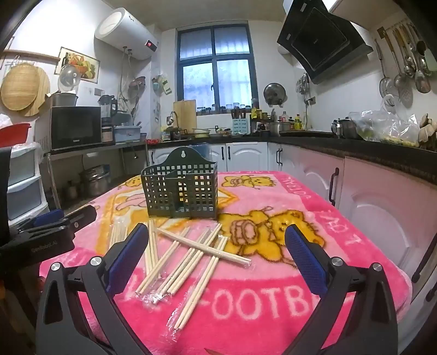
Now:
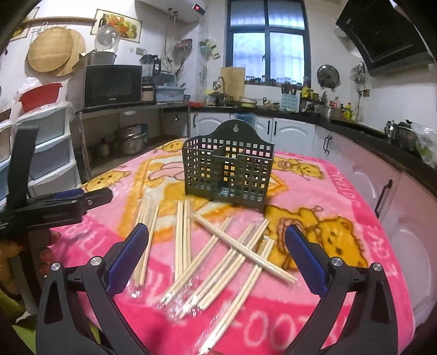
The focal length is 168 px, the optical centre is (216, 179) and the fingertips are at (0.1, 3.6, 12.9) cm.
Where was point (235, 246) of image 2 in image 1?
[194, 245]
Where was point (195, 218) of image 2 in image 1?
[159, 231]
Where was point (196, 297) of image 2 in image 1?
[166, 286]
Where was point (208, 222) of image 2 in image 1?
[170, 232]
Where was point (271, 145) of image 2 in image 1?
[215, 163]
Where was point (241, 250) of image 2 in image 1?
[199, 247]
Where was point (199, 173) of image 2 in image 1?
[158, 196]
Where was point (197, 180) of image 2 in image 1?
[157, 202]
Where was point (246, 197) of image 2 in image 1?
[200, 209]
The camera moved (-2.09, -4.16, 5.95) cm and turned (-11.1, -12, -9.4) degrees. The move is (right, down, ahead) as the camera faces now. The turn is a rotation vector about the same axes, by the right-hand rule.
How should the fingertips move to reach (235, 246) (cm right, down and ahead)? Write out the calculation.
Match in image 1: (194, 245)
Lens distortion: small
Without the rotation = (194, 245) rotated by (11.1, 12, 9.4) degrees = (222, 208)
Disparity in y = 208 - 246 = -38 px
Pixels from centre = 208 - 179 = 29 px
Depth = (focal length * move down - pixels from centre * move ahead) / disparity = (168 * (-4.16) - 29 * 5.95) / (-38) = (-698.88 - 172.55) / (-38) = -871.43 / (-38) = 22.9 cm
Right of the camera: about 2.7 cm
Down from the camera: about 9.8 cm
From the fingertips = (right, down, depth) - fingertips = (2.7, 9.8, 22.9) - (0.1, 3.6, 12.9) = (2.6, 6.2, 10.0) cm
Between the fingers? no
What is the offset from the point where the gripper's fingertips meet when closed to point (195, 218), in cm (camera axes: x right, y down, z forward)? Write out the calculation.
Match in image 1: (159, 231)
Lens distortion: too large to triangulate
Depth: about 28.0 cm
Right of the camera = (x - centre x) * depth / focal length = (195 - 216) * 28.0 / 168 = -3.5 cm
Down from the camera = (y - centre y) * depth / focal length = (218 - 179) * 28.0 / 168 = 6.5 cm
From the fingertips = (right, down, depth) - fingertips = (-3.5, 6.5, 28.0) - (0.1, 3.6, 12.9) = (-3.6, 2.9, 15.1) cm
Between the fingers? no
